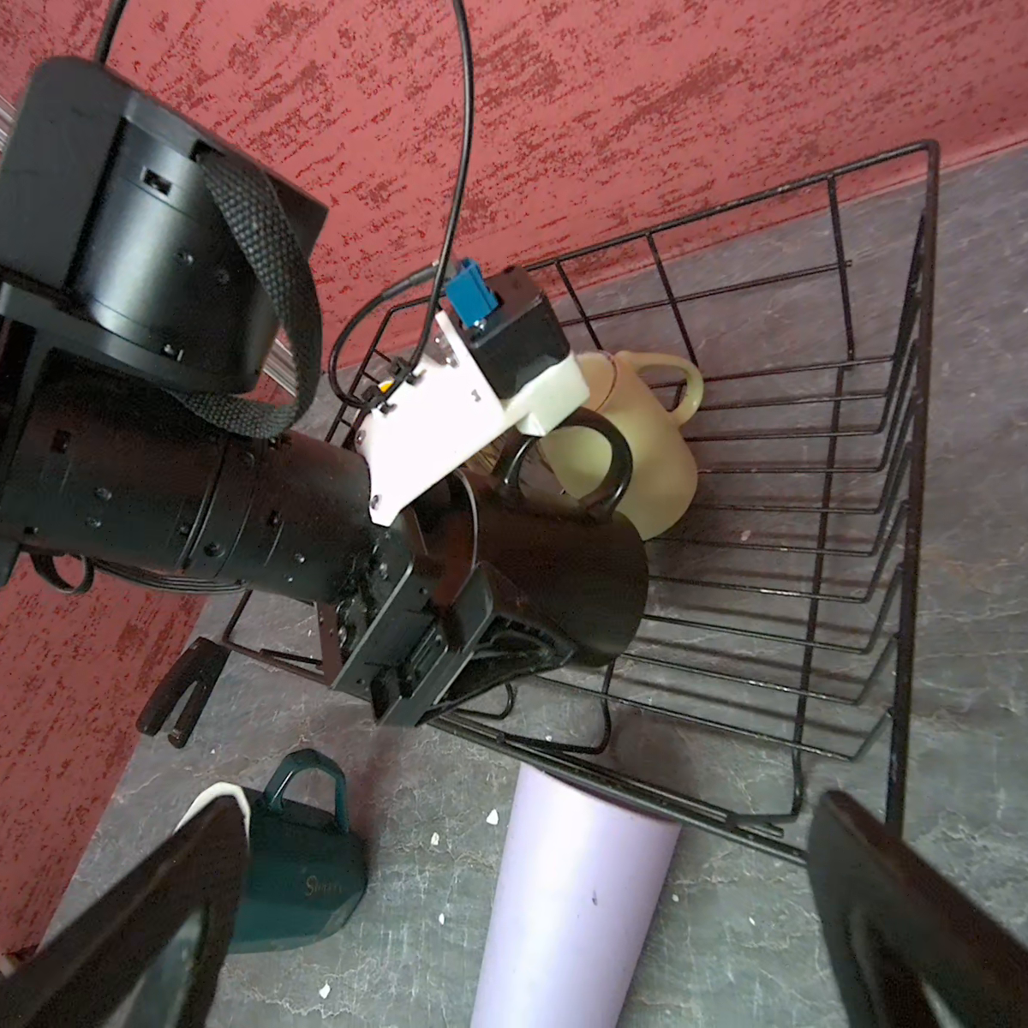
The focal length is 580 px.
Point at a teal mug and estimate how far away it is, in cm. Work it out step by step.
Location: (302, 872)
Edge pixels: (276, 766), (307, 945)
Size in the image = √((307 - 276)² + (945 - 766)²) = 182 px
Physical size ≈ 11.0 cm
Distance = focal length × physical size / size in the image = 580 × 11.0 / 182 = 35.1 cm
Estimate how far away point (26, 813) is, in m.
0.626
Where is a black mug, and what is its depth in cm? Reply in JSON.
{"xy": [564, 569], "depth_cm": 25.3}
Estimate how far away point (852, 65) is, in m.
0.414
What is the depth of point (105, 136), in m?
0.137
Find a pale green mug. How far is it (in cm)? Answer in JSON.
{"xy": [653, 445], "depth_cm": 34.5}
